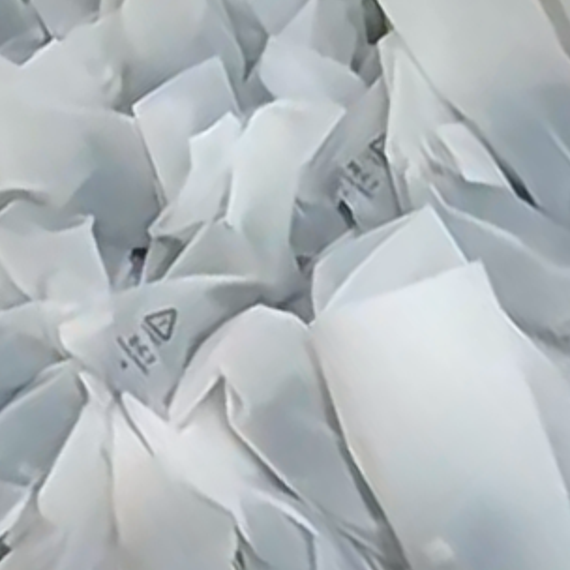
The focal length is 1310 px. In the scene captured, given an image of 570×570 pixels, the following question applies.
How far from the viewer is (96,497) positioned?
44.0 cm

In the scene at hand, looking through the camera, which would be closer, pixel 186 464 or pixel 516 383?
pixel 516 383

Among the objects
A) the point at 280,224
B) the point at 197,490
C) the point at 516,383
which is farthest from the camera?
the point at 280,224

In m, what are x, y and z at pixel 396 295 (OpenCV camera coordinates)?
(0.033, 0.003, 0.398)

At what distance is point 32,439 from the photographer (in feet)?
1.526

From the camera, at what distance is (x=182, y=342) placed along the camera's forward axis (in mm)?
463

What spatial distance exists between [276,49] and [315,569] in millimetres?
215

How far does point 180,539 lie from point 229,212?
4.96 inches

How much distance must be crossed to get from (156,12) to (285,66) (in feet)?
0.184

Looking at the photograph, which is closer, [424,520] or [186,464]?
[424,520]

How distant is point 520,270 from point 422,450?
8.1 cm

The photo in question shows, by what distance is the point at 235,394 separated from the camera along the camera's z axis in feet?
1.424

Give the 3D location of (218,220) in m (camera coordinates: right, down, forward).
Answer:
(-0.025, -0.024, 0.483)

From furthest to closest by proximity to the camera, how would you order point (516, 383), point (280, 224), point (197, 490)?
point (280, 224)
point (197, 490)
point (516, 383)

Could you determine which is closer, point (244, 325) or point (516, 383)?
point (516, 383)

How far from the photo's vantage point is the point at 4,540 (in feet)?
1.435

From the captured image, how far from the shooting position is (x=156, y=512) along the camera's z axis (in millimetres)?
431

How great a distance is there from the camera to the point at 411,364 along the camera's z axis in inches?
15.59

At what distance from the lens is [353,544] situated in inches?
17.09

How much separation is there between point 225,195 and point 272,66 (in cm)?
7.1

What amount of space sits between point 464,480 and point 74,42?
0.263m

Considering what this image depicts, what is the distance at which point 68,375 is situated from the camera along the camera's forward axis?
1.555 ft

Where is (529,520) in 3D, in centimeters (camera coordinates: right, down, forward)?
(7.1, 6.9, 39.4)
